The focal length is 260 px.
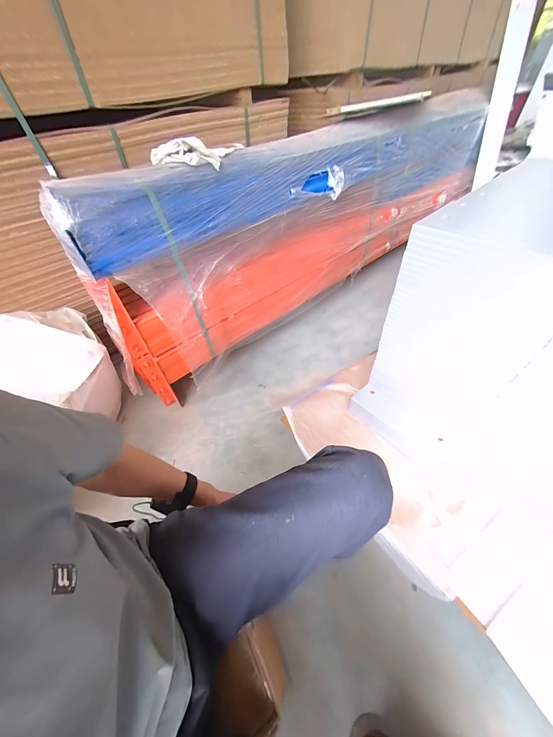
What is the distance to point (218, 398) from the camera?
107.6 centimetres

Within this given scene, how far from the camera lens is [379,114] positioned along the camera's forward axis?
99.3 centimetres

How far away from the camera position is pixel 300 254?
1029 millimetres

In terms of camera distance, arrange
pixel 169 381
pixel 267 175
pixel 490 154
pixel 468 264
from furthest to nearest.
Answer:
pixel 490 154 > pixel 169 381 > pixel 267 175 > pixel 468 264

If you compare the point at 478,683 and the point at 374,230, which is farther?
the point at 374,230

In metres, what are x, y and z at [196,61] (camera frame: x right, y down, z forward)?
(-0.267, -1.026, 0.873)

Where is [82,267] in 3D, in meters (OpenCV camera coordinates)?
(-0.465, -0.243, 0.628)

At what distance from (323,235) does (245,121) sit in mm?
591

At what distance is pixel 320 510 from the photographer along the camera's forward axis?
34.4 centimetres

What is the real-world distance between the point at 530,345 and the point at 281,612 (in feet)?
2.577

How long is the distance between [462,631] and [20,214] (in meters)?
1.590

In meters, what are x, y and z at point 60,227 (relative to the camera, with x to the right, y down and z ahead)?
(-0.454, -0.298, 0.551)

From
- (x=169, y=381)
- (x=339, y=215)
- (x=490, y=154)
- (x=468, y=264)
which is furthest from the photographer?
(x=490, y=154)

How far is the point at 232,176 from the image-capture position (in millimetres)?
727

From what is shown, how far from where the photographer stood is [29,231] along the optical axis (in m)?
0.830

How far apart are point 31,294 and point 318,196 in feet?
3.471

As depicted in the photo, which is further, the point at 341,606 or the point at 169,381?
the point at 169,381

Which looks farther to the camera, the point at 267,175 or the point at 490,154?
the point at 490,154

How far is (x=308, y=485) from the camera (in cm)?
36.1

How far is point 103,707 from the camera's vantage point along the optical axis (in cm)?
18.3

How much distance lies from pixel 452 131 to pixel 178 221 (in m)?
1.364

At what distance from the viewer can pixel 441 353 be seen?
23.12 inches

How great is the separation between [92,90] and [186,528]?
3.865ft
